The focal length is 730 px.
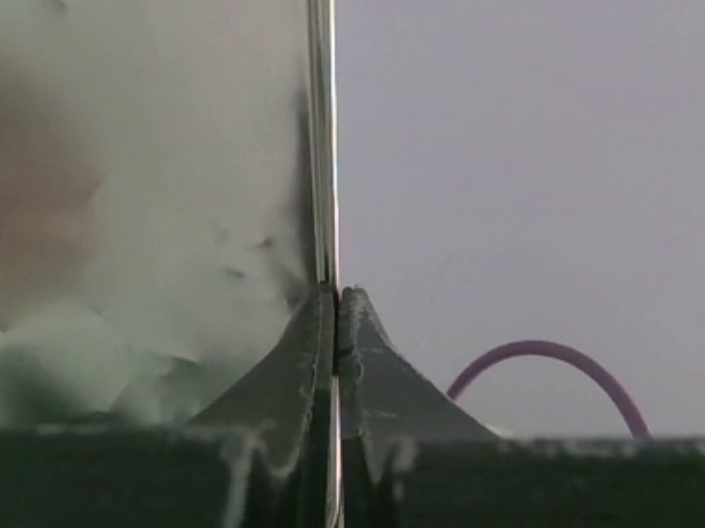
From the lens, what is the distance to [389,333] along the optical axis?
0.78 metres

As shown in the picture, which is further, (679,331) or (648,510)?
(679,331)

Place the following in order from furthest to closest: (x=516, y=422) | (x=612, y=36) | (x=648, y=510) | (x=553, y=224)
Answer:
(x=516, y=422) > (x=553, y=224) > (x=612, y=36) > (x=648, y=510)

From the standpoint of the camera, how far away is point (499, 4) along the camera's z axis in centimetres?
68.2

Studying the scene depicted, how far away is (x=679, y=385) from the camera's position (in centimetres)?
73.2

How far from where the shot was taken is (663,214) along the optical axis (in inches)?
27.43

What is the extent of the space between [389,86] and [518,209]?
178mm

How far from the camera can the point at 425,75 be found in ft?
2.34

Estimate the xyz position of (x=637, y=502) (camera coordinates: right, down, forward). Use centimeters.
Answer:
(1.3, 1.1, 3.4)

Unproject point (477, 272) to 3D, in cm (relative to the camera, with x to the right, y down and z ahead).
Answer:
(12.7, 0.8, 74.6)

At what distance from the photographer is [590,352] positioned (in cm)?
74.1

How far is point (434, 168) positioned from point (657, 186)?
0.701ft

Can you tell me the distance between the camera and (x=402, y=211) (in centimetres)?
74.9

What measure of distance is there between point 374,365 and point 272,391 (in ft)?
0.05

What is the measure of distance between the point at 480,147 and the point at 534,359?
22.6 centimetres

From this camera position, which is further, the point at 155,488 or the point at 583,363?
the point at 583,363

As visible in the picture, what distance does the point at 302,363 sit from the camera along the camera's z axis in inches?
4.03

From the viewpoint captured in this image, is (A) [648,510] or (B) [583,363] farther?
(B) [583,363]

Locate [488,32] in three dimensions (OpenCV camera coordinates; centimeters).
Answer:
(13.1, -22.4, 69.1)

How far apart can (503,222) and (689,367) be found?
231 mm

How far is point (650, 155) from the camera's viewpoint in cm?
68.6

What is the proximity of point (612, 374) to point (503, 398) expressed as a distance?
113 millimetres

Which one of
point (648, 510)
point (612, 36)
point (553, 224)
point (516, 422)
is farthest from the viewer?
point (516, 422)
